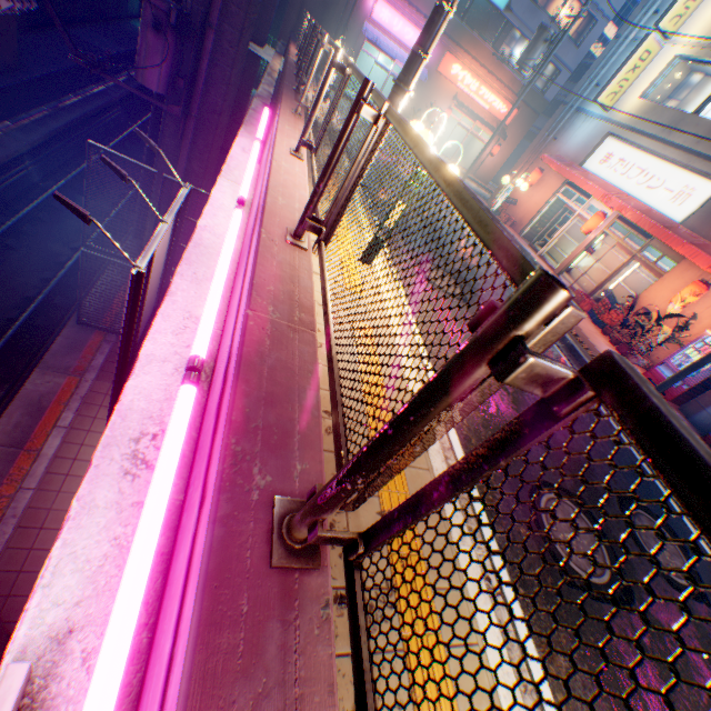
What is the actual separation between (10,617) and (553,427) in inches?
333

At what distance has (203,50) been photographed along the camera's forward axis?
7832mm

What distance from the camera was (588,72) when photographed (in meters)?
17.7

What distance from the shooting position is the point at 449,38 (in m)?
23.4

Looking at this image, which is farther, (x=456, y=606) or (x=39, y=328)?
(x=39, y=328)

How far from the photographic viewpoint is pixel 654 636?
388 centimetres

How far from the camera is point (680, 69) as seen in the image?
14469mm

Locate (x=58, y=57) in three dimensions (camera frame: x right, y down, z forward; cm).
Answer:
(-1643, -1649, 1966)

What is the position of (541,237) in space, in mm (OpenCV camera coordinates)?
(10027, -6375, 19156)

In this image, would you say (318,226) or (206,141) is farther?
(206,141)

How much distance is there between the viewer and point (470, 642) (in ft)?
8.42

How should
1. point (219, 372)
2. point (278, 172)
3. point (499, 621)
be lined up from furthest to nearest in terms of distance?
point (278, 172)
point (499, 621)
point (219, 372)

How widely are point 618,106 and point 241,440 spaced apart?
21.8m

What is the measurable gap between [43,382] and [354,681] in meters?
9.93

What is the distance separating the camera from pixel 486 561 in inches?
134

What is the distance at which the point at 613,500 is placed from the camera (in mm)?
5434

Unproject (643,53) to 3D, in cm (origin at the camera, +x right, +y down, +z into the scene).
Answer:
(1189, -1244, 1466)

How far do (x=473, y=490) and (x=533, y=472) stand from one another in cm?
139

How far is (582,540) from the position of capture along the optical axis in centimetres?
438

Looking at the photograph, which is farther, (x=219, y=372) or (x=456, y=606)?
(x=219, y=372)

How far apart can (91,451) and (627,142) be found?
2182cm

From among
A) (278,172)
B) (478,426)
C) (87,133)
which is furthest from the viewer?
(87,133)

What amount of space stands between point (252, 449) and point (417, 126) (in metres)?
5.11
